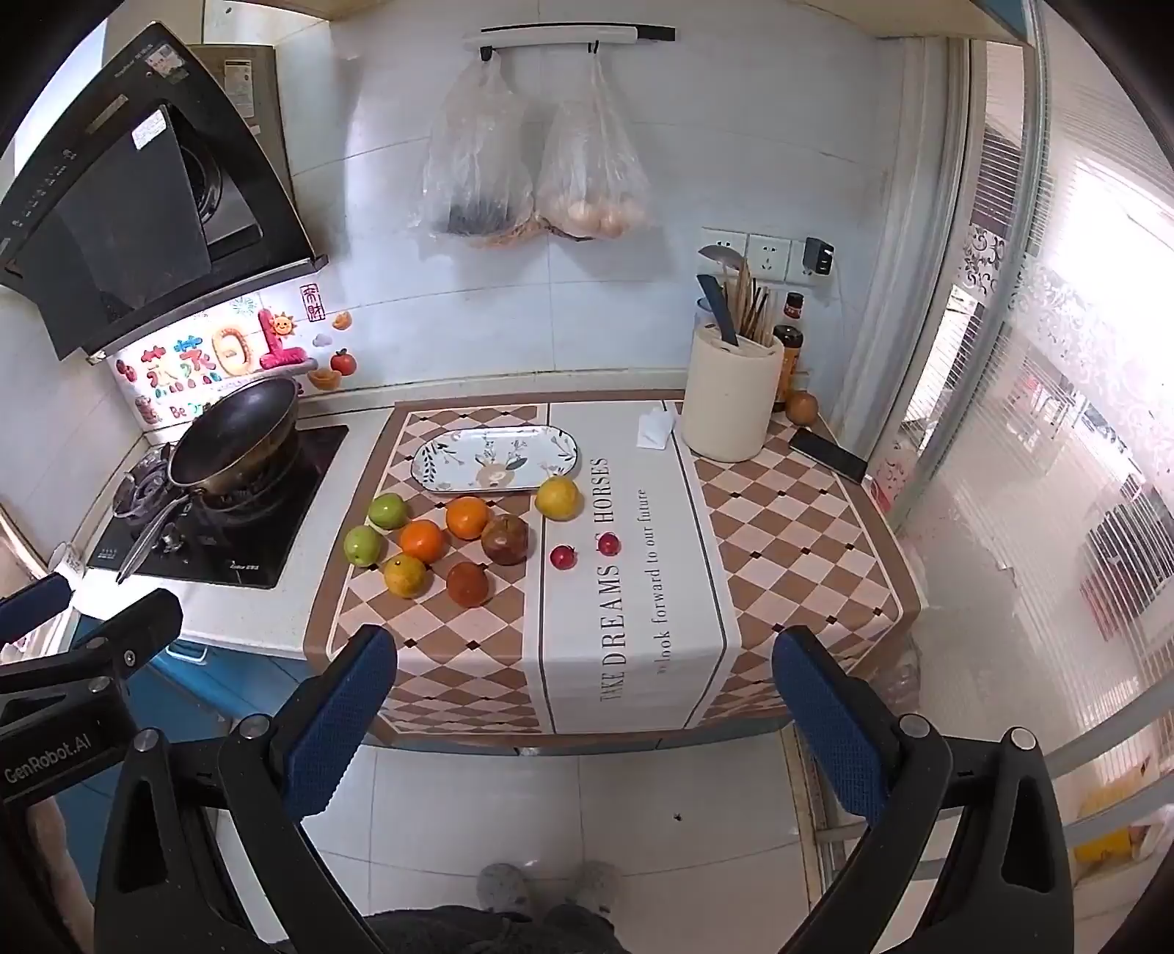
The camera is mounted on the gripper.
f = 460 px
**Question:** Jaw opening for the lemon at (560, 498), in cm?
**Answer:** 6.2

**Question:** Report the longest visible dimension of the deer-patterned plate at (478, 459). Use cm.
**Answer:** 28.2

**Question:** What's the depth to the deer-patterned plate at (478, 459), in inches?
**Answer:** 29.8

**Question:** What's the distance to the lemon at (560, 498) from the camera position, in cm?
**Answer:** 63.4

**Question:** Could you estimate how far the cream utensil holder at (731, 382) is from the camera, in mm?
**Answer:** 648

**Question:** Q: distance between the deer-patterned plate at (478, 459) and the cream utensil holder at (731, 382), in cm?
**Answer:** 43.1

